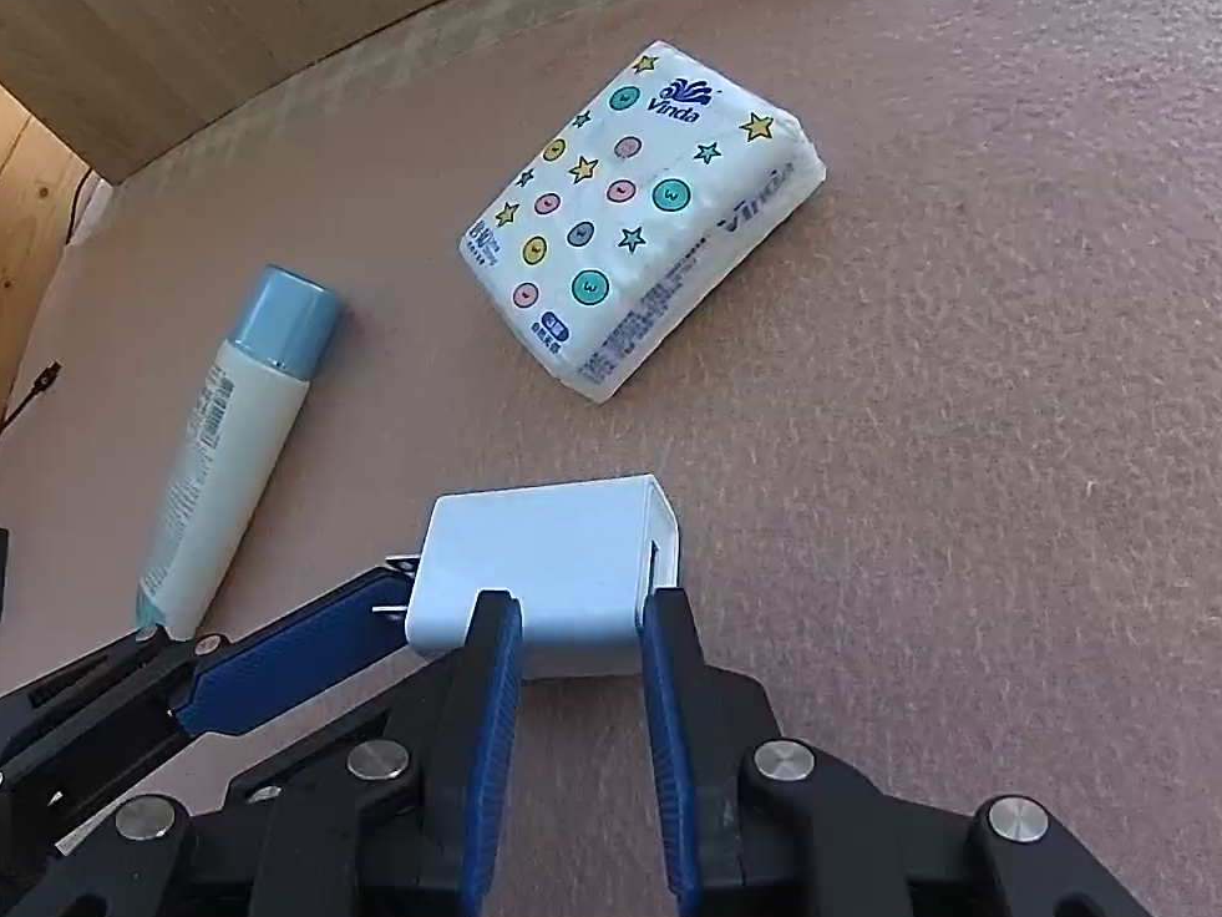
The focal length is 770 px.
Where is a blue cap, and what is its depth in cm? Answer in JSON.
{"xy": [287, 323], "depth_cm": 22.6}
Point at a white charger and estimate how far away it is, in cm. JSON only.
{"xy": [584, 553], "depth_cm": 13.3}
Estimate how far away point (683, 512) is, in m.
0.16
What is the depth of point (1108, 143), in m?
0.13
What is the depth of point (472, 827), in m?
0.07
